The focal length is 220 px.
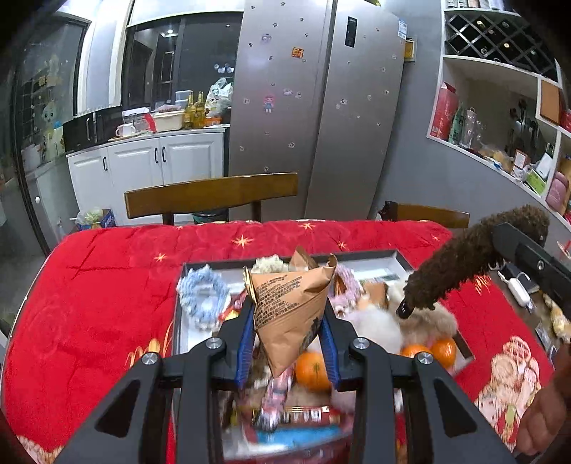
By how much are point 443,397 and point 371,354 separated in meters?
0.034

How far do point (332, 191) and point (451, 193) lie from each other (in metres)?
0.668

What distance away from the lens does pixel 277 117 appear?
36.10 inches

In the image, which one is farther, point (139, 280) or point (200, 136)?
point (200, 136)

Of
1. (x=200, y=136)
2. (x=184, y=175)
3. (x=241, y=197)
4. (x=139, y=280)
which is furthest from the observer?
(x=184, y=175)

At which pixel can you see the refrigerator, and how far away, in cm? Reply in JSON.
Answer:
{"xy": [321, 106], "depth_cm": 91.8}

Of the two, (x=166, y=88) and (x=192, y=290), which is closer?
(x=192, y=290)

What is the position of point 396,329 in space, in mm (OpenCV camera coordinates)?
(93, 71, 160)

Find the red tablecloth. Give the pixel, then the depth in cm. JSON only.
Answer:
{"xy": [107, 285], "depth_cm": 23.2}

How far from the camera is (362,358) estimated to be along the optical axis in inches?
2.82

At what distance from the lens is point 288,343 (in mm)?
92

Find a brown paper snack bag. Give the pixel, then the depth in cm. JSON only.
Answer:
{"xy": [291, 307], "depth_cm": 9.4}

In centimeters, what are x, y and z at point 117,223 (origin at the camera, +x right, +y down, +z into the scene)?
(-134.8, -17.6, 136.8)

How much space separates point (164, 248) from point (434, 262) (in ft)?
1.152

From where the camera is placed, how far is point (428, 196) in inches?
37.50

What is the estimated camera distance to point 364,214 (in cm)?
138.5

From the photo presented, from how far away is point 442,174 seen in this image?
834 mm

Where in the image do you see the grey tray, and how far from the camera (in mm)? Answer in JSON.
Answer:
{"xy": [397, 258], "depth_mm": 316}

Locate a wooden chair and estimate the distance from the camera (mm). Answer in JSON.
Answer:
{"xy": [211, 194], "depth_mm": 573}

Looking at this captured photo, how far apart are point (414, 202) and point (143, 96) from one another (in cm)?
215.7

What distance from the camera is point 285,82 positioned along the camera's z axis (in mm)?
811

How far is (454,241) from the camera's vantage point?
111 millimetres

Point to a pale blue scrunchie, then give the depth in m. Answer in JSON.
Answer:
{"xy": [202, 294], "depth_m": 0.219}
